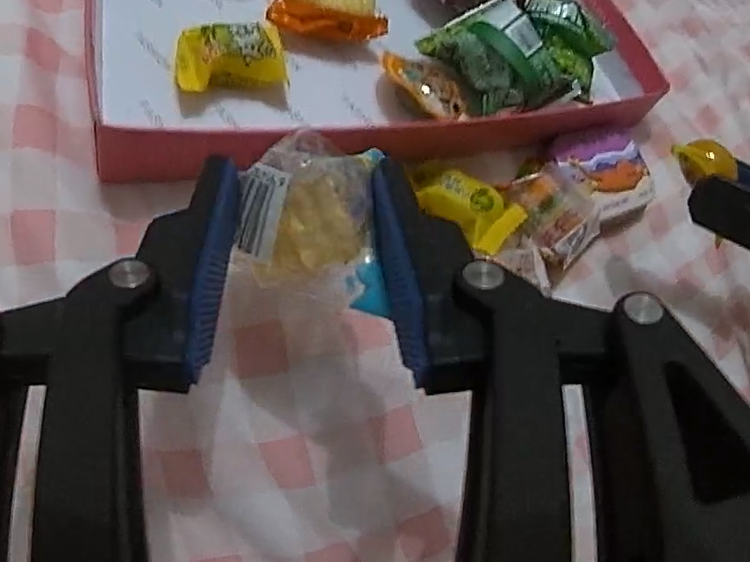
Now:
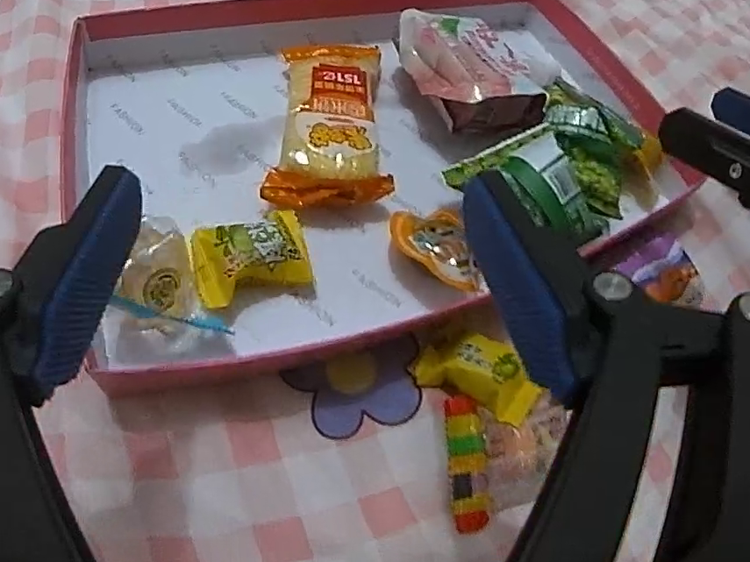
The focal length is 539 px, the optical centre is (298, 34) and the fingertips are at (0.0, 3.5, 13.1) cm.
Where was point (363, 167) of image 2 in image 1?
[362, 5]
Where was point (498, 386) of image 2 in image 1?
[476, 214]
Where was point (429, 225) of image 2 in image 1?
[417, 65]
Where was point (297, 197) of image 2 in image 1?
[300, 24]
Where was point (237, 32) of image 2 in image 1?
out of view
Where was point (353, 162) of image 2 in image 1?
out of view
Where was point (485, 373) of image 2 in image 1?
[463, 202]
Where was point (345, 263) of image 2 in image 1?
[335, 89]
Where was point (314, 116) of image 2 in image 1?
out of view
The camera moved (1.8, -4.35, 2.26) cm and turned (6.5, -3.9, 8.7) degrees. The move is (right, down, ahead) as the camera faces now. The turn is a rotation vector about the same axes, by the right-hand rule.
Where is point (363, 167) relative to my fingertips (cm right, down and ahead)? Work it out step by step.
In image 1: (362, 5)
Lens distortion: small
Without the rotation = (362, 5) rotated by (-6.5, 3.9, -8.7) degrees = (399, 54)
Shift in y = 54 - 167 = -113 px
Pixels from centre = 54 - 34 = 20 px
Depth = (focal length · move down - pixels from centre · move ahead) / shift = (539 · (-4.35) - 20 · 2.26) / (-113) = (-2344.65 - 45.2) / (-113) = -2389.85 / (-113) = 21.1 cm
Right of the camera ≈ 2.6 cm
Down from the camera ≈ 5.4 cm
From the fingertips = (right, down, depth) - fingertips = (2.6, 5.4, 21.1) - (0.0, 3.5, 13.1) = (2.6, 1.9, 8.0) cm
Between the fingers? no
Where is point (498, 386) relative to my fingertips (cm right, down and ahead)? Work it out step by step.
In image 1: (476, 214)
Lens distortion: too large to triangulate
Depth ≈ 13.9 cm
Right of the camera ≈ 6.5 cm
Down from the camera ≈ 11.5 cm
From the fingertips = (right, down, depth) - fingertips = (6.5, 11.5, 13.9) - (0.0, 3.5, 13.1) = (6.5, 8.0, 0.8) cm
Between the fingers? no
